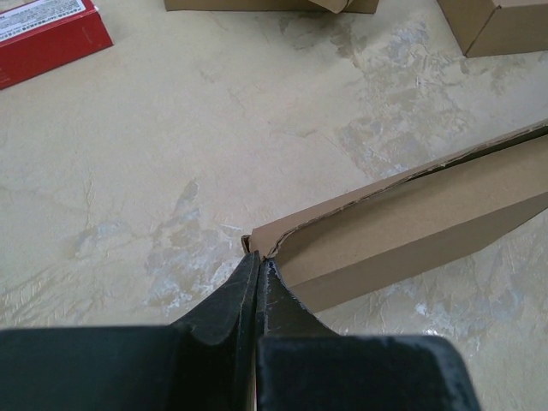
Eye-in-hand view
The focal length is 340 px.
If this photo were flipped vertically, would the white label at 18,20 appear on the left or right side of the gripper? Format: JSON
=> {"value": "left"}
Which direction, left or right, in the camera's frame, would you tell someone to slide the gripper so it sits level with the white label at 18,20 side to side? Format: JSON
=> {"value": "left"}
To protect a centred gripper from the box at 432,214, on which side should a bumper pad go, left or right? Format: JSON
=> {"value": "right"}
